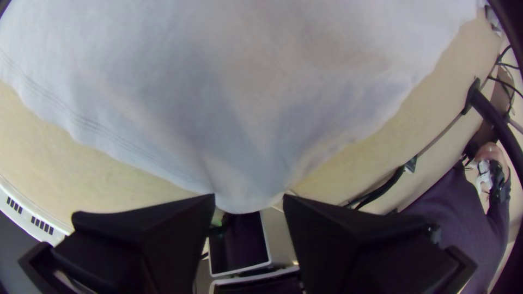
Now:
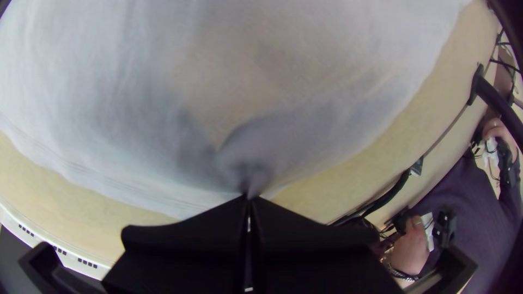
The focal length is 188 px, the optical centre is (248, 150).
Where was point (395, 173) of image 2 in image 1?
[391, 168]
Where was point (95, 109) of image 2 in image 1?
[128, 59]
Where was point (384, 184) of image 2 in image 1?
[380, 177]
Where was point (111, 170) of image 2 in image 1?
[127, 128]
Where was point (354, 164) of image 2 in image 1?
[358, 150]
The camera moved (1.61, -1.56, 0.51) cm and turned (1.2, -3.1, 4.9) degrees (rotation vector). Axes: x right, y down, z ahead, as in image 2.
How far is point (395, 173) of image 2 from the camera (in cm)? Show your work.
Same point in image 1: (391, 168)
Lens distortion: too large to triangulate
Estimated depth ≈ 15.2 cm
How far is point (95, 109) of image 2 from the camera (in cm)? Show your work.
Same point in image 1: (128, 59)
Lens distortion: too large to triangulate
Estimated depth ≈ 6.1 cm
